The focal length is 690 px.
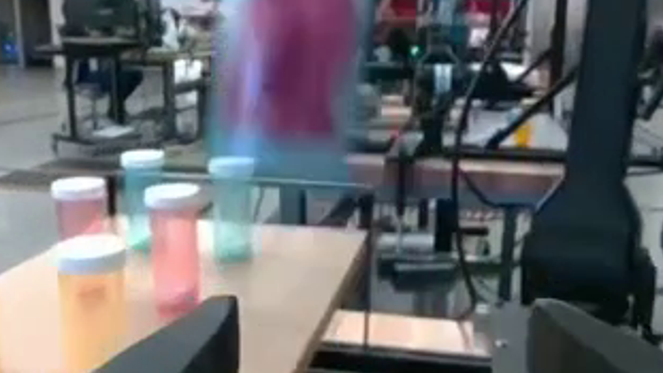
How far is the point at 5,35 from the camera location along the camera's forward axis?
5012 mm

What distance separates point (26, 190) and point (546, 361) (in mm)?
4330

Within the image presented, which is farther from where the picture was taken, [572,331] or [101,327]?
[101,327]

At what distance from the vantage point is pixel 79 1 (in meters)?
4.831

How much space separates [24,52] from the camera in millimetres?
5063

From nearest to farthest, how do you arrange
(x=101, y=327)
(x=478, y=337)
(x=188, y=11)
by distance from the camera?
(x=101, y=327), (x=478, y=337), (x=188, y=11)

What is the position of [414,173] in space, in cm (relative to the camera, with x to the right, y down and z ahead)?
(17.5, -2.6, 146.0)

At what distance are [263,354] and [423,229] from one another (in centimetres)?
281.8

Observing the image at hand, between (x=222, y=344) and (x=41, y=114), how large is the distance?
5.809m

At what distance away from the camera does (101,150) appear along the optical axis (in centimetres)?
518.4

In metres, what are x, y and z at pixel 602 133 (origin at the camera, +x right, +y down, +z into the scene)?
(0.190, -0.037, 0.484)

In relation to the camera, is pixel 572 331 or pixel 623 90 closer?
pixel 572 331

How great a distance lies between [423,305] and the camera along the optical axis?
2.381m

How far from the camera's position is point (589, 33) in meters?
0.473

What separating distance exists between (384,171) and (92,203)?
3.763ft

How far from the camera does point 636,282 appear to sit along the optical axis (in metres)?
0.470

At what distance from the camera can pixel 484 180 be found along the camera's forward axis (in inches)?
56.99
